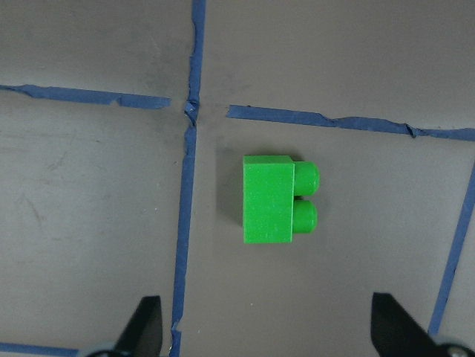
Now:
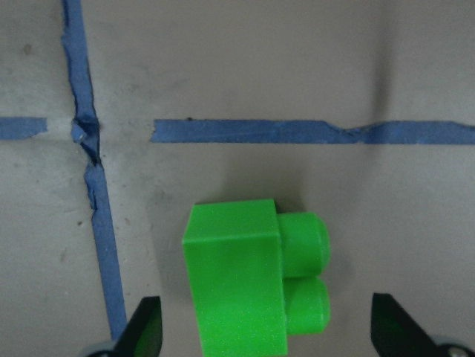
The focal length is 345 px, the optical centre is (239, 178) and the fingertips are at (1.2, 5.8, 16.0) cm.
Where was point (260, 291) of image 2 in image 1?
[281, 199]
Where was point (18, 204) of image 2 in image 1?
[143, 147]
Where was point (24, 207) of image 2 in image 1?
[146, 149]
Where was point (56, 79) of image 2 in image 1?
[181, 78]
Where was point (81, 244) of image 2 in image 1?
[173, 176]
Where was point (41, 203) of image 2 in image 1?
[156, 148]
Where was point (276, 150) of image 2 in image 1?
[293, 127]
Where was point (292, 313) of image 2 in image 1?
[296, 219]
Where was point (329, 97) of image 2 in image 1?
[323, 101]
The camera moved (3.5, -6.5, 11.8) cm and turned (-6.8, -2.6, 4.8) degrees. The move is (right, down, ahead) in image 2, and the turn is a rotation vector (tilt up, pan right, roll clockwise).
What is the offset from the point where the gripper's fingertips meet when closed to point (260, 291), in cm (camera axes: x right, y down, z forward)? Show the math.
Match in image 1: (281, 199)
Lens distortion: small
Corrected for the turn = (281, 199) rotated by (6.8, 2.6, -4.8) degrees = (297, 154)
Disparity in y = 154 - 291 = -137 px
Pixels from centre = 154 - 178 = -24 px
Depth = (focal length * move down - pixels from centre * move ahead) / disparity = (345 * (-6.5) - (-24) * 11.8) / (-137) = (-2242.5 - (-283.2)) / (-137) = -1959.3 / (-137) = 14.3 cm
Right of the camera = (x - centre x) * depth / focal length = (260 - 239) * 14.3 / 345 = 0.9 cm
Down from the camera = (y - centre y) * depth / focal length = (291 - 178) * 14.3 / 345 = 4.7 cm
From the fingertips = (right, down, depth) - fingertips = (0.9, 4.7, 14.3) - (1.2, 5.8, 16.0) = (-0.3, -1.1, -1.7) cm
Between the fingers? maybe
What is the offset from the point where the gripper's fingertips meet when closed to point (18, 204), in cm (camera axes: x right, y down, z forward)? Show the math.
Match in image 1: (143, 147)
Lens distortion: small
Corrected for the turn = (143, 147) rotated by (6.8, 2.6, -4.8) degrees = (154, 113)
Disparity in x = 154 - 18 = 136 px
Pixels from centre = 154 - 239 = -85 px
Depth = (focal length * move right - pixels from centre * move ahead) / disparity = (345 * 3.5 - (-85) * 11.8) / 136 = (1207.5 - (-1003)) / 136 = 2210.5 / 136 = 16.3 cm
Right of the camera = (x - centre x) * depth / focal length = (18 - 239) * 16.3 / 345 = -10.4 cm
Down from the camera = (y - centre y) * depth / focal length = (204 - 178) * 16.3 / 345 = 1.2 cm
From the fingertips = (right, down, depth) - fingertips = (-10.4, 1.2, 16.3) - (1.2, 5.8, 16.0) = (-11.6, -4.6, 0.3) cm
Between the fingers? no
